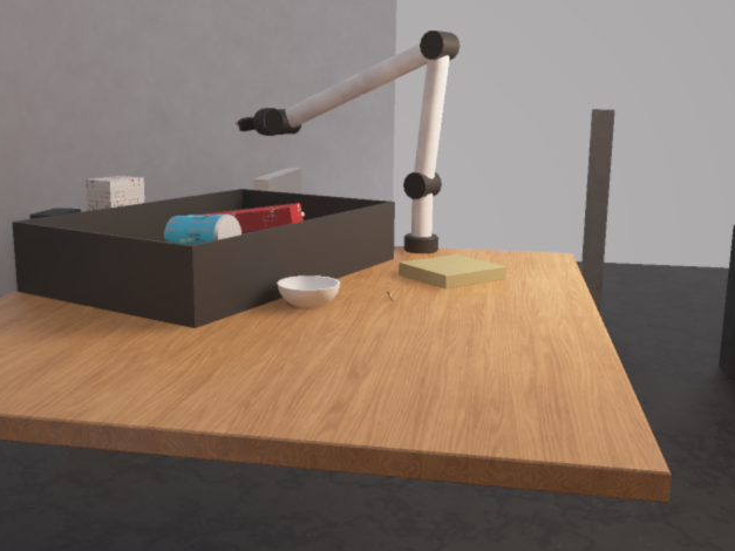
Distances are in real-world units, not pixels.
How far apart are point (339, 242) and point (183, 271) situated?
0.388m

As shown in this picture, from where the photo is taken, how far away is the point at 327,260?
55.97 inches

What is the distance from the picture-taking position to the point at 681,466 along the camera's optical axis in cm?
267.1

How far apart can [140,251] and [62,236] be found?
0.171 m

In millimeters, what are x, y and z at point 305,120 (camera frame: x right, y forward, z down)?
(-139, 1756, -346)

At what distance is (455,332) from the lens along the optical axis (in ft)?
3.726

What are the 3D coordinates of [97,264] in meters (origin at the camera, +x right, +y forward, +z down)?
(-0.417, 1.217, -0.017)

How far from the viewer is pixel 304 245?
4.433 ft

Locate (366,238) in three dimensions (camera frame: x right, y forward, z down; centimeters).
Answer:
(-0.2, 153.3, -7.2)

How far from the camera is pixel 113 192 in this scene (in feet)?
4.977

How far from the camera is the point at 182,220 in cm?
133.4

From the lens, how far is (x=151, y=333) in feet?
3.641

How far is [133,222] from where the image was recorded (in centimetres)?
152.9

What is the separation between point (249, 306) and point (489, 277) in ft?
1.509

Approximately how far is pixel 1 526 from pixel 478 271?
1.630 metres

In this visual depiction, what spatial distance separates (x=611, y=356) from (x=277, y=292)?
1.770ft

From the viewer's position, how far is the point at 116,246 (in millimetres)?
1189

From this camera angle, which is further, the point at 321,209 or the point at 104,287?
the point at 321,209

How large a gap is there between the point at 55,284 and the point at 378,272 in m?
0.578
